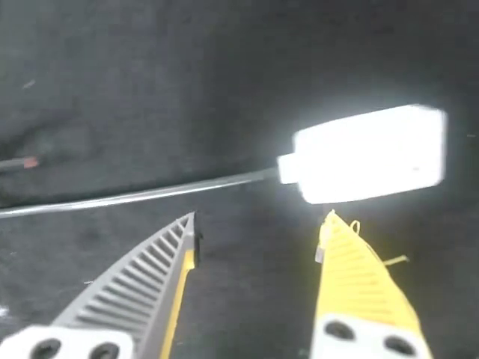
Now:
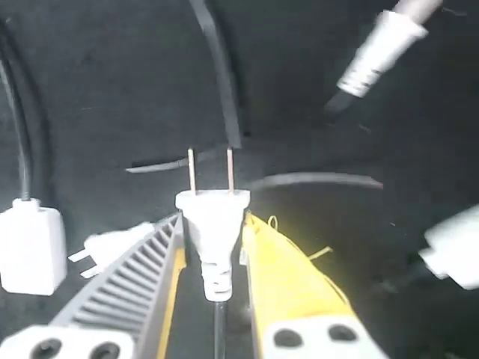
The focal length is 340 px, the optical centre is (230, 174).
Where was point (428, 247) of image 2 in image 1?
hidden
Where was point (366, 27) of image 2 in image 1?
out of view
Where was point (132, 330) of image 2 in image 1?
on the gripper
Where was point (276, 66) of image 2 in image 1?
out of view
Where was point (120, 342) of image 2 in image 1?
on the gripper
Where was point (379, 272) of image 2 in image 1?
hidden
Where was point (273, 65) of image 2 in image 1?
out of view
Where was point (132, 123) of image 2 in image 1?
out of view
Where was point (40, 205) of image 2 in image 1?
out of view
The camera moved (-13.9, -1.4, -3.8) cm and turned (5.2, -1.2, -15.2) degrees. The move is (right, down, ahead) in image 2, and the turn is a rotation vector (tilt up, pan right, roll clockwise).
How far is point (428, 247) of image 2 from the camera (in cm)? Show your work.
Match in image 1: hidden, so can't triangulate
Depth ≈ 19.8 cm
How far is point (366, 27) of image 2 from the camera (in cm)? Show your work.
Match in image 1: out of view, so can't triangulate
Depth ≈ 17.3 cm
